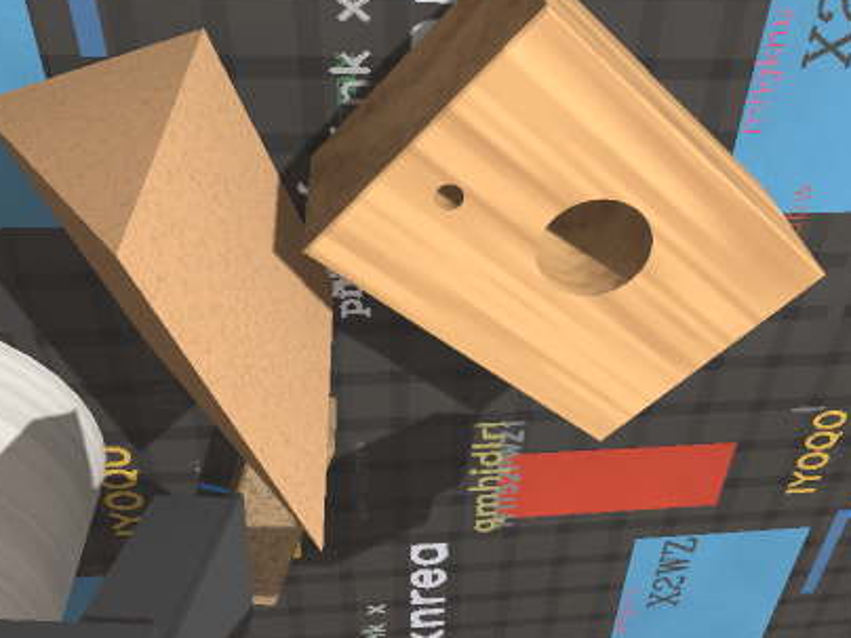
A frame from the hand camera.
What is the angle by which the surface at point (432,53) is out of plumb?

About 0 degrees.

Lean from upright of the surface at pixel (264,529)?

About 90 degrees.

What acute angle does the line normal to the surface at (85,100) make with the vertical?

About 90 degrees.

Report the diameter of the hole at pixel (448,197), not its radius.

About 0.5cm.

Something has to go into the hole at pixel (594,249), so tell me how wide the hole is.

About 1.9cm.

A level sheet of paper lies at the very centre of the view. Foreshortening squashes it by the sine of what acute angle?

About 50 degrees.

